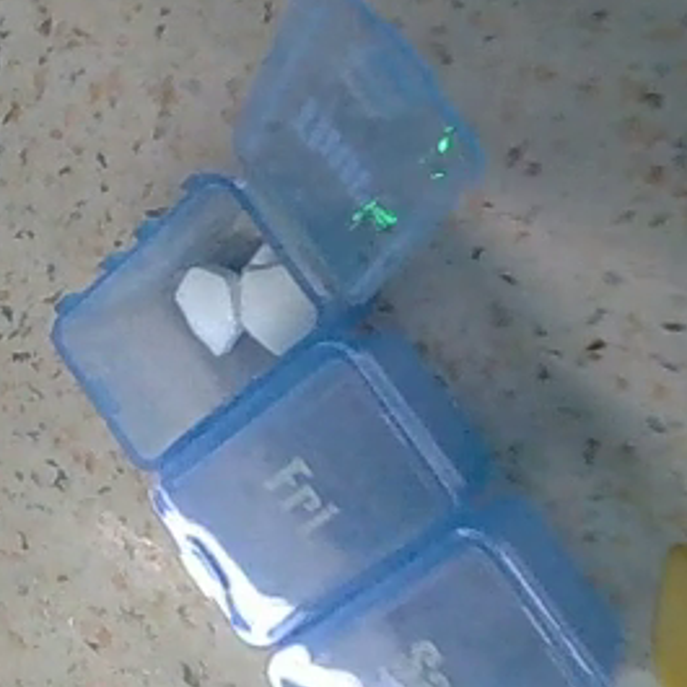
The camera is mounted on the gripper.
Which horizontal direction does the lid near [372, 208] take toward the white pill near [208, 294] in this image, right or left?
left
To get to the pill box near [325, 475] in this view, which way must the white pill near [208, 294] slide, left or right?
right
Judging by the image, which way, down or up, should the pill box near [325, 475] go to reach the white pill near [208, 294]?
up
Is the pill box near [325, 475] broader than 11 mm? Write 1 for yes and 0 for no.
1
Down or up: in the picture, where is the lid near [372, 208] compared with the pill box near [325, 475]?
up
